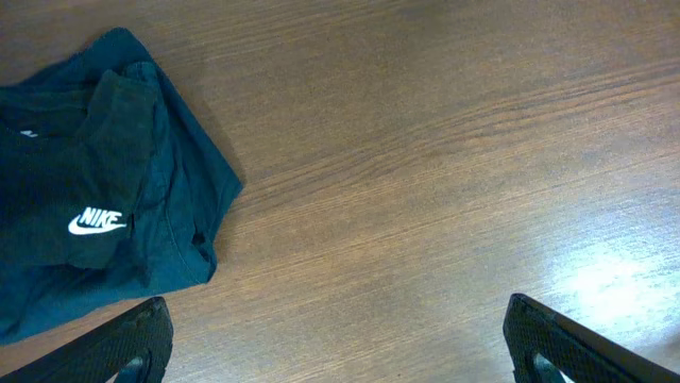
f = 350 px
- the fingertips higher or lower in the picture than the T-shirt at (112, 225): lower
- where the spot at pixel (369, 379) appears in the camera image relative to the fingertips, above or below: below
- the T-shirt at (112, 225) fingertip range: 279 mm
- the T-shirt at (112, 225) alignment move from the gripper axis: left 196 mm and down 82 mm
